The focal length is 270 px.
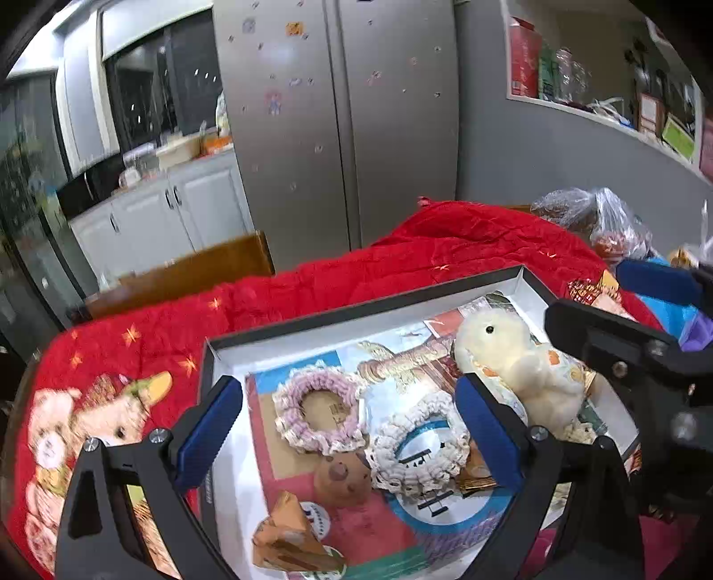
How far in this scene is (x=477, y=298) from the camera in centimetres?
24.8

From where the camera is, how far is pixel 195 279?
0.393 metres

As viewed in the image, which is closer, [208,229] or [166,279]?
[166,279]

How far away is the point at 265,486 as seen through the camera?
0.478ft

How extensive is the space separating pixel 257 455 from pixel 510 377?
0.173 metres

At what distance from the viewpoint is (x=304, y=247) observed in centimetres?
116.4

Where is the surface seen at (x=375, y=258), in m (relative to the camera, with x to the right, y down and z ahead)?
(0.032, -0.050, 0.332)

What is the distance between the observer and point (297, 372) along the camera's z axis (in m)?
0.200

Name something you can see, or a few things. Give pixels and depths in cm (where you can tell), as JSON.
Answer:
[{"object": "shallow box", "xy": [366, 307], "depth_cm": 22.5}, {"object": "cream plush toy", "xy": [517, 370], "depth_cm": 13.2}, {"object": "cream crocheted ring", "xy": [421, 446]}, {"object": "purple crocheted ring", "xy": [317, 411]}]

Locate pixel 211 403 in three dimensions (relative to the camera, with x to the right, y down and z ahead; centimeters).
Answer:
(-5.1, 3.9, 8.7)

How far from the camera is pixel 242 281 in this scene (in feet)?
1.048

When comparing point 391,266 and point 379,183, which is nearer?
point 391,266

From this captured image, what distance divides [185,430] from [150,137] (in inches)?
83.97

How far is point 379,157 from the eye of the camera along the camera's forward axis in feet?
3.144

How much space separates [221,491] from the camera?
0.432ft

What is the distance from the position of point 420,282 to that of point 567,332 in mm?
225

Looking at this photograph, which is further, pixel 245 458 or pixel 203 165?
pixel 203 165

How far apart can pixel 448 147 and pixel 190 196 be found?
4.273ft
